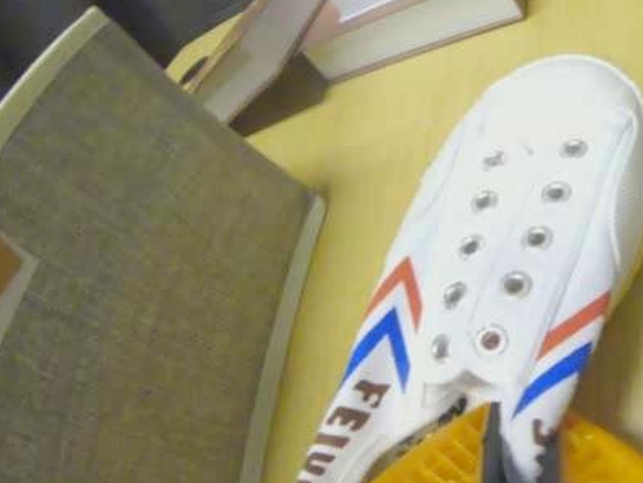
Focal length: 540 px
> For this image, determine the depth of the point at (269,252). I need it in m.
Close to 0.284 m.
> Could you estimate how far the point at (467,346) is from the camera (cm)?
It's 13.8 cm away.
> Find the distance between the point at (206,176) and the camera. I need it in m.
About 0.258 m.
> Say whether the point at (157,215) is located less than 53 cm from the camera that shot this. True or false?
true
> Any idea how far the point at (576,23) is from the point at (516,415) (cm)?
Straight line: 26.5 cm.
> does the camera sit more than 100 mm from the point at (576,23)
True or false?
true
